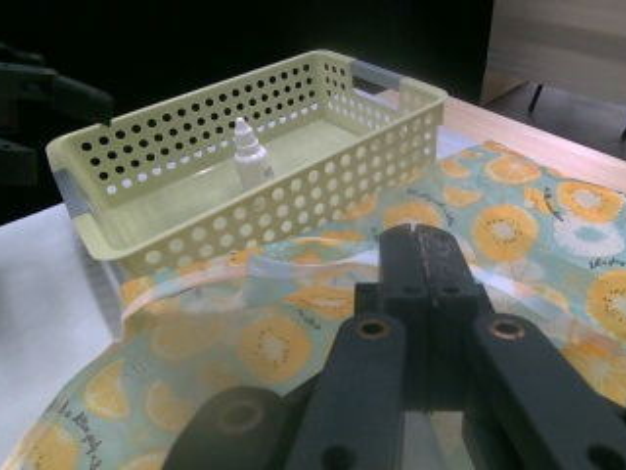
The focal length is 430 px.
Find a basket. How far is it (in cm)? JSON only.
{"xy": [163, 210], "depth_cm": 40.8}
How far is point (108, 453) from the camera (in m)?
0.213
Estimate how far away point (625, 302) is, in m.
0.267
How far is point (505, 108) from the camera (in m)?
1.924
